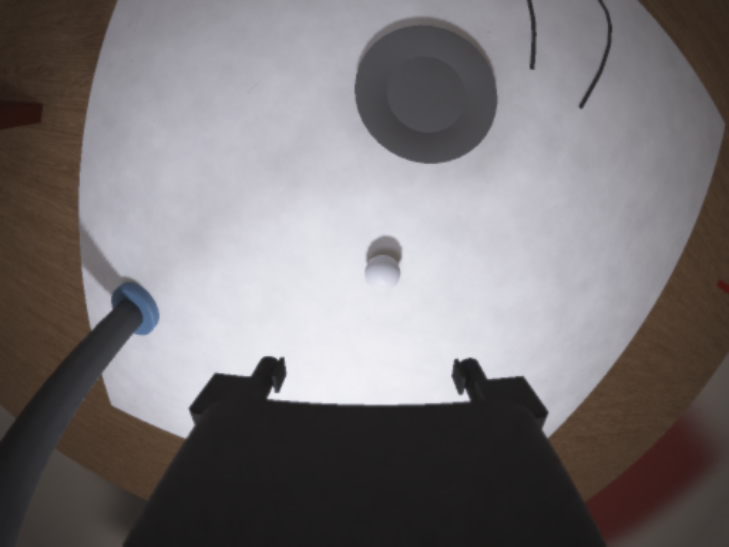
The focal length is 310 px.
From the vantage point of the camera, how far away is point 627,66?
0.257 meters

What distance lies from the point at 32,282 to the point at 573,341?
2.479m

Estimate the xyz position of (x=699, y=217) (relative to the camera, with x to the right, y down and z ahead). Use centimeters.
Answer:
(199.5, -33.5, 104.2)

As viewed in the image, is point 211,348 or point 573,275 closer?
point 573,275

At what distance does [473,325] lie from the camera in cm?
43.2

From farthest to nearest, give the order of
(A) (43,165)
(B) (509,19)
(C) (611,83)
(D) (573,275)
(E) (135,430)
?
(E) (135,430), (A) (43,165), (D) (573,275), (C) (611,83), (B) (509,19)

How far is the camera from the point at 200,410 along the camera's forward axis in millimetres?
85

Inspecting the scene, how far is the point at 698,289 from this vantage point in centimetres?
127.4

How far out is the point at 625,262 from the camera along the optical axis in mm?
395

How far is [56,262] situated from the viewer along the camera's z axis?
1060mm

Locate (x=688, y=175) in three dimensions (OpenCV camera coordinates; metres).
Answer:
(0.590, -0.178, 0.322)

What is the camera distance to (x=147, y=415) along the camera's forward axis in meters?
0.530

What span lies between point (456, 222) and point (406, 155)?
105 mm

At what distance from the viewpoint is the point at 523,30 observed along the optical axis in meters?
0.255

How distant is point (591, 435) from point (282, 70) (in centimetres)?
299.8

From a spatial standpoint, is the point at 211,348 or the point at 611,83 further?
the point at 211,348

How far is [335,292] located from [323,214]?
4.12 inches

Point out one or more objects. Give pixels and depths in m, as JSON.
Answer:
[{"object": "ball", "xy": [382, 272], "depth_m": 0.345}, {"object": "plate", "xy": [426, 94], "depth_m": 0.293}]
